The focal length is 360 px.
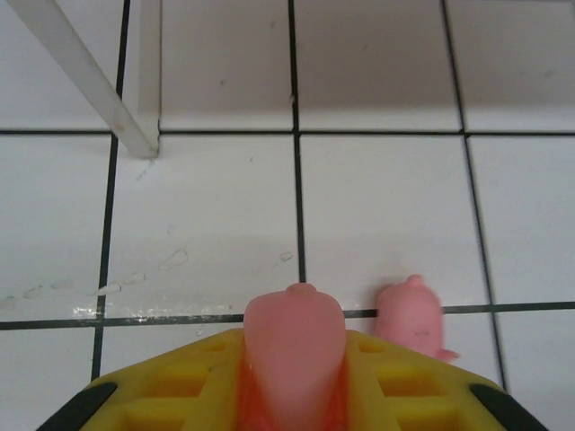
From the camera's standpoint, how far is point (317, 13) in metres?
0.22

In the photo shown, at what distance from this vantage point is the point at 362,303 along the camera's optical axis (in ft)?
0.60

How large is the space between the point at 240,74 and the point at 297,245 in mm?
106

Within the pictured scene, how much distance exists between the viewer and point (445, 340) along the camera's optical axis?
0.18 metres

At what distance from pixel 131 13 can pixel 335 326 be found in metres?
0.22

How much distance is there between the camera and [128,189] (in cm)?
18.7

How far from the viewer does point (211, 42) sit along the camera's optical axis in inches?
8.30

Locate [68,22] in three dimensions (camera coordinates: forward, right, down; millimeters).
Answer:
(103, -64, -57)

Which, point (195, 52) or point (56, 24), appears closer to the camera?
point (56, 24)

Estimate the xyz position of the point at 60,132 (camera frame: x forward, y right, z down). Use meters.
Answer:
(0.192, -0.123, -0.046)

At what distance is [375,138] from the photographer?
0.20 m

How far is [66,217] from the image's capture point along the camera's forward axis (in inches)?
7.15

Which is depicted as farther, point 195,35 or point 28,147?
point 195,35

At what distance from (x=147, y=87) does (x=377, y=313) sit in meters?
0.17

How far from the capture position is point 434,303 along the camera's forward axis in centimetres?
16.0

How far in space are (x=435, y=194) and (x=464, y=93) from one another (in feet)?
0.23

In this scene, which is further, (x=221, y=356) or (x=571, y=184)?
(x=571, y=184)
